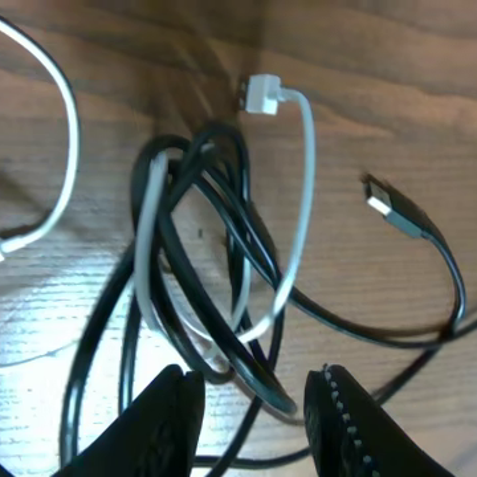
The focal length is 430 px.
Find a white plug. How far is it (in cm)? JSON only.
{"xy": [263, 98], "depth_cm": 17.3}
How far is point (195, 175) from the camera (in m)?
0.168
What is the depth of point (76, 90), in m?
0.164
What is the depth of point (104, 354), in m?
0.194
